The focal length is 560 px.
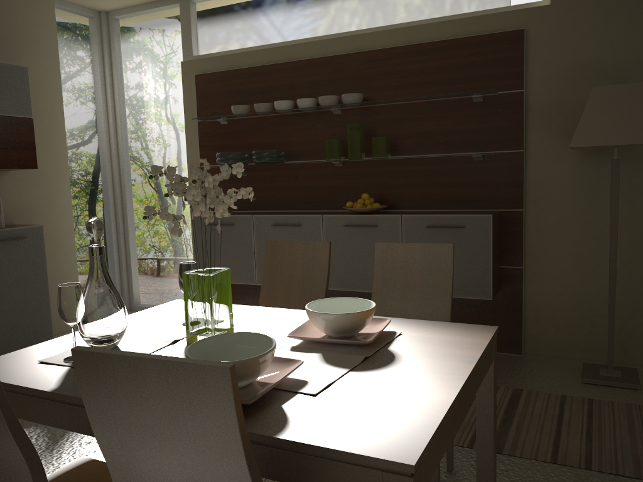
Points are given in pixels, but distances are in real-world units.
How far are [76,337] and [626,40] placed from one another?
3.56 meters

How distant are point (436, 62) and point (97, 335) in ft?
10.3

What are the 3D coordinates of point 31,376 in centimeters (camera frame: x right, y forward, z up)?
(-83, 158, -38)

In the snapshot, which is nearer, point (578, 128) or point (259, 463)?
point (259, 463)

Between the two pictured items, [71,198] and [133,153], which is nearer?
[71,198]

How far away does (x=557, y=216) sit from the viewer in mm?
3805

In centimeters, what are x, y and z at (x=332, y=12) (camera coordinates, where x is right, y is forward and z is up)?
(9, 446, 183)

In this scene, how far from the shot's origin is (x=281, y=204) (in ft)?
15.4

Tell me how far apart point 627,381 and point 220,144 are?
140 inches

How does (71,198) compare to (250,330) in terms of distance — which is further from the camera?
(71,198)

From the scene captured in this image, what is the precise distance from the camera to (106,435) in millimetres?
1103

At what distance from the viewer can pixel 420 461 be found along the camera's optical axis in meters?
1.06

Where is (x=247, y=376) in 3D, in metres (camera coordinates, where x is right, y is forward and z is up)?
(-0.18, 1.36, -0.33)

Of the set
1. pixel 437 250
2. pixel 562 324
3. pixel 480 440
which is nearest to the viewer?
pixel 480 440

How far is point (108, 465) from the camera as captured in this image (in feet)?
3.77

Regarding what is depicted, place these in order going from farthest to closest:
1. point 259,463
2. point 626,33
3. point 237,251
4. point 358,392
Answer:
1. point 237,251
2. point 626,33
3. point 358,392
4. point 259,463

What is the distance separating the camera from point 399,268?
248cm

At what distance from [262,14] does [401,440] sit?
4.35 m

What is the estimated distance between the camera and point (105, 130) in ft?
18.1

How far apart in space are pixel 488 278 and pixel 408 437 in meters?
2.71

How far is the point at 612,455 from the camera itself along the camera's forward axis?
2.56 m

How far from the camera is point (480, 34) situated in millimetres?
3842

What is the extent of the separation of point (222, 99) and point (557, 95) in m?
2.69
